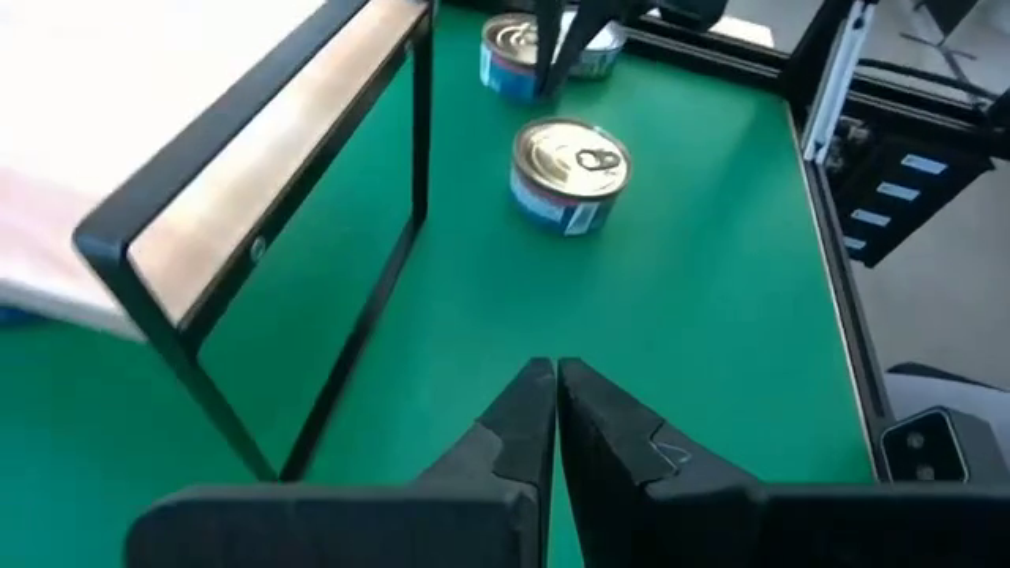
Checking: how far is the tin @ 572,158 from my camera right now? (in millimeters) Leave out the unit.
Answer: 362
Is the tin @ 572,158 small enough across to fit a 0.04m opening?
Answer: no
